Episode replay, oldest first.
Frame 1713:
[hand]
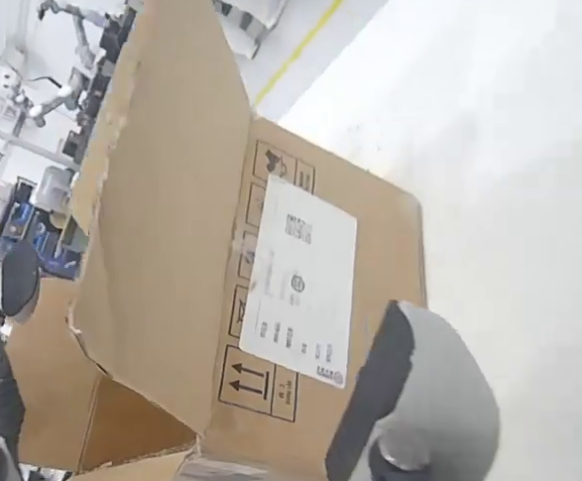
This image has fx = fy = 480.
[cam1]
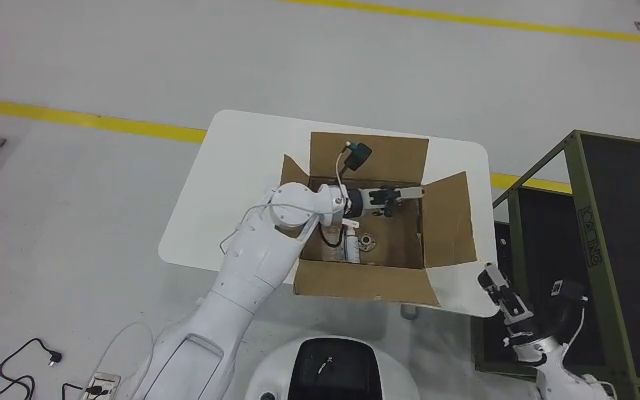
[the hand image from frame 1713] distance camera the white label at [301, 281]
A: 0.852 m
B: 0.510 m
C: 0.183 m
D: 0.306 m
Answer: D
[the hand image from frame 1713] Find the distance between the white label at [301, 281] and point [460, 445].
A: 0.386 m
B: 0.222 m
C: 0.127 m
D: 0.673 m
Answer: B
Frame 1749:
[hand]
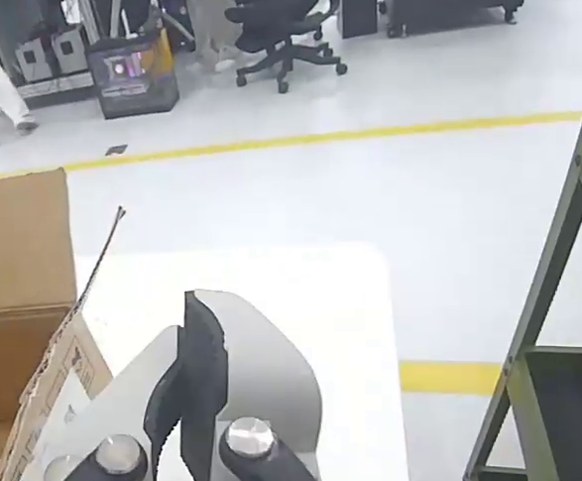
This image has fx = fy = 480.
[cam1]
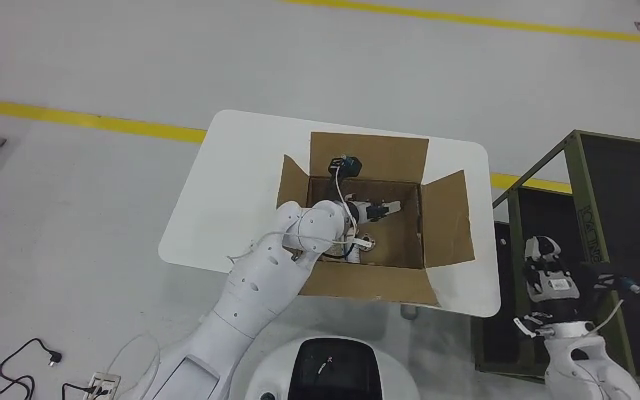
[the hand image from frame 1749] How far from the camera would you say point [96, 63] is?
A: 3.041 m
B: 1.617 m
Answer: A
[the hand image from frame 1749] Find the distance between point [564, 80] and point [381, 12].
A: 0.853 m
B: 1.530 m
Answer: B
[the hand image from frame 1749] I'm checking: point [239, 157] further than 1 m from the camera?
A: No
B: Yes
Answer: B
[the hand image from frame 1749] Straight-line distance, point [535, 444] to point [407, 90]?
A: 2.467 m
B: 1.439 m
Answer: A
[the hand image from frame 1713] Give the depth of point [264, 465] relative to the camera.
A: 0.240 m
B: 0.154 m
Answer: A
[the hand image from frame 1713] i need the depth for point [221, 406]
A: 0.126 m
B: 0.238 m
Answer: B
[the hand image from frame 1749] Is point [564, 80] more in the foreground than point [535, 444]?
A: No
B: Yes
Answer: A
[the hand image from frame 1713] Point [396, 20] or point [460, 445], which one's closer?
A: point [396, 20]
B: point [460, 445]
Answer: B
